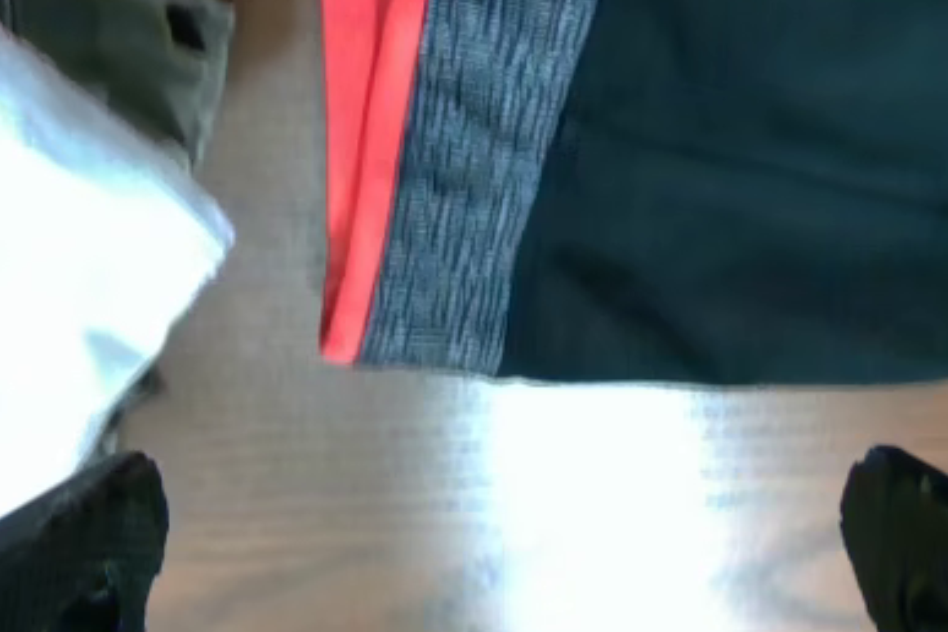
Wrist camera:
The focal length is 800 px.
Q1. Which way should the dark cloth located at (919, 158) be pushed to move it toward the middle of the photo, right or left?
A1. left

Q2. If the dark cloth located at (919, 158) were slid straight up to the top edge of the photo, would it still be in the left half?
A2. no

